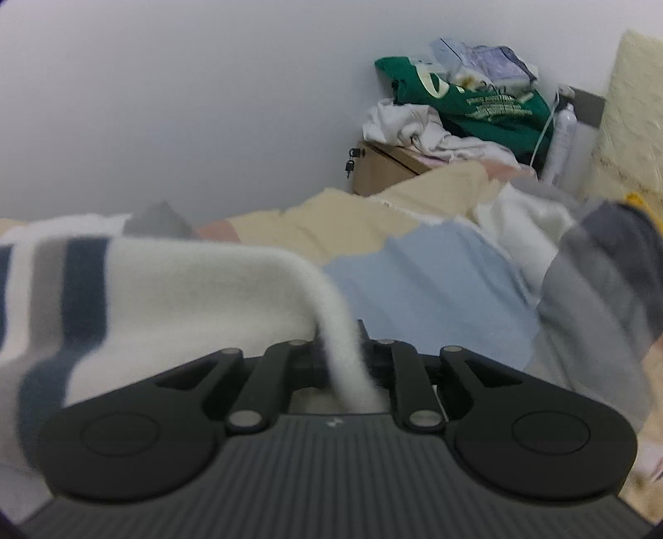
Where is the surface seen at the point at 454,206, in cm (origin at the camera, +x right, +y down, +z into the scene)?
(15.0, -6.6, 36.1)

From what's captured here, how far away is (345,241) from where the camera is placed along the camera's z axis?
11.45 inches

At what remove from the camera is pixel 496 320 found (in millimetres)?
208

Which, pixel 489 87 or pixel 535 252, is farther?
pixel 489 87

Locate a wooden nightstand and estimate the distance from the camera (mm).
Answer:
[389,166], 634 mm

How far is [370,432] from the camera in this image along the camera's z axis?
5.3cm

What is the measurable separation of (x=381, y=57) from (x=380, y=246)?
2.147 ft

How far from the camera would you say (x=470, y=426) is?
5.1 centimetres

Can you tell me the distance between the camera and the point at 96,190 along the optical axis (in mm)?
620

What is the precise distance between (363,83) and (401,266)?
64.2 centimetres

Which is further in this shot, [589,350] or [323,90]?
[323,90]

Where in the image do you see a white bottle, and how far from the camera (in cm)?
(564, 140), 52.5 cm

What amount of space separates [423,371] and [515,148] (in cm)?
66.8

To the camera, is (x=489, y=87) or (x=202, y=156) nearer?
(x=489, y=87)

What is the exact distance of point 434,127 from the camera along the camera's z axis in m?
0.560

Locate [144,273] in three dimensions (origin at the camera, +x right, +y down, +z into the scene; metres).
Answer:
(-0.085, 0.006, 0.121)

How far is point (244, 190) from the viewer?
76.5cm

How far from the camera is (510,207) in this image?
30.3cm

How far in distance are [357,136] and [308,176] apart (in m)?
0.170
